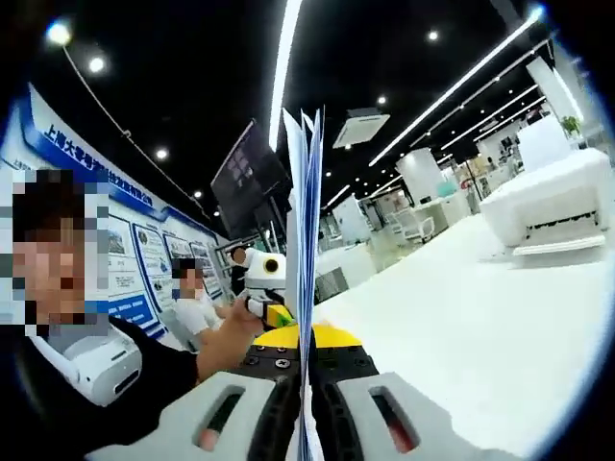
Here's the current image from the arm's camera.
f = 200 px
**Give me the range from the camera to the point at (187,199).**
379.2 cm.

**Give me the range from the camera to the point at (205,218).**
509.2 cm.

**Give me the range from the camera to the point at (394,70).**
215.1 cm.

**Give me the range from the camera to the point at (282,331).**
9.4 cm.

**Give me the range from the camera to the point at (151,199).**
224.6 cm.

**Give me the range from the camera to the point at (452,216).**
291.9 cm.

